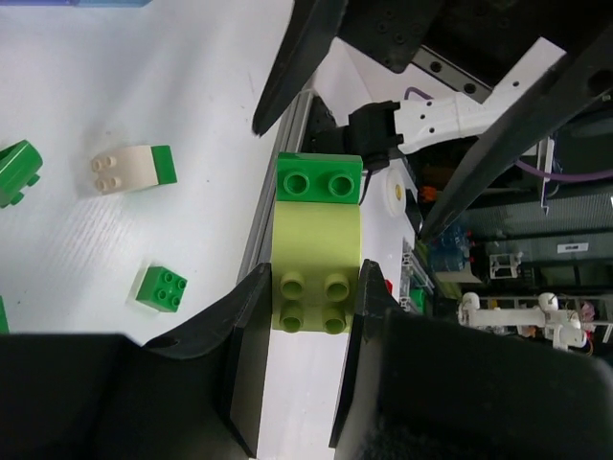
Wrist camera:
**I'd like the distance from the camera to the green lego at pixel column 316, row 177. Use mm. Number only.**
140

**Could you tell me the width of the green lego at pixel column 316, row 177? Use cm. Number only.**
1.8

